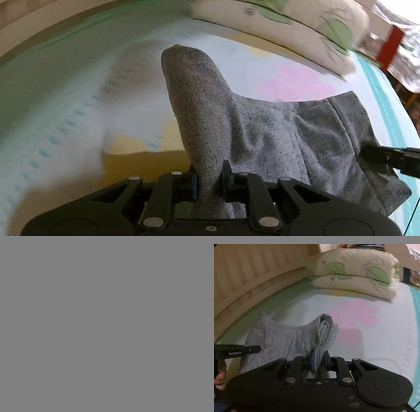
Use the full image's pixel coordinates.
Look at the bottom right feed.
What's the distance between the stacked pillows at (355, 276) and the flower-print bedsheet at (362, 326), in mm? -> 347 millimeters
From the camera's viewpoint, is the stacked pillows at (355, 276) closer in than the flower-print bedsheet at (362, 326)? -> no
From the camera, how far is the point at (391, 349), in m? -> 0.223 meters
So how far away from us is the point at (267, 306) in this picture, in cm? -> 68.7 centimeters
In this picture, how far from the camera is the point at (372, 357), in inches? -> 8.7 inches
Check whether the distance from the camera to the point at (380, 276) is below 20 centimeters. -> no
